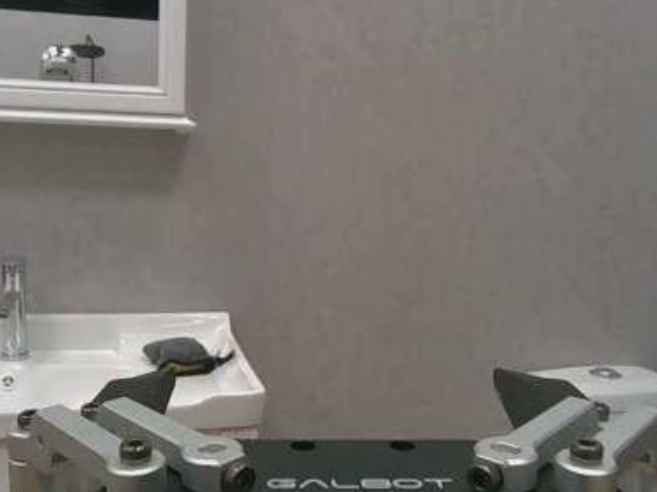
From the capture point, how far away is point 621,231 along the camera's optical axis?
1.612 metres

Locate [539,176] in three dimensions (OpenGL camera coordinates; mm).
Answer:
(476, 159, -1539)

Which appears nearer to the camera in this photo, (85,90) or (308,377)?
(85,90)

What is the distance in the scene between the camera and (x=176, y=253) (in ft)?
4.352

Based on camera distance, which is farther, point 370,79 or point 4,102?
point 370,79

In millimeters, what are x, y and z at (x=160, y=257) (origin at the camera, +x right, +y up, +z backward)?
(-332, -21, -1318)

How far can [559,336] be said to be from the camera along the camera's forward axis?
159.0cm

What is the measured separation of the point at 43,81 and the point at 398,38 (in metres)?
0.713

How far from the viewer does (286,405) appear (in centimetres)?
142.0

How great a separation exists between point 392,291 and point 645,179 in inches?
26.99

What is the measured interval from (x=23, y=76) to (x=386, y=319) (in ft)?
2.825

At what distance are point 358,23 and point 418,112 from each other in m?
0.227

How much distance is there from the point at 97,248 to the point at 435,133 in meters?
0.744

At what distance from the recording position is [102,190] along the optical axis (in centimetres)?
127.4

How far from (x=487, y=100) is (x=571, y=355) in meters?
0.629

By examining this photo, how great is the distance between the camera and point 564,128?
1546mm

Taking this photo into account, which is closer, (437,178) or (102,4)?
(102,4)

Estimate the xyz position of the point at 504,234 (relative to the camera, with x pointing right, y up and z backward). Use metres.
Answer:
(0.394, 0.026, -1.527)

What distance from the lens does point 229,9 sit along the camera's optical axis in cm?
130.7

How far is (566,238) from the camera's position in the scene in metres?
1.574

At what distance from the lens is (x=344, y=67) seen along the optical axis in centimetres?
138.7
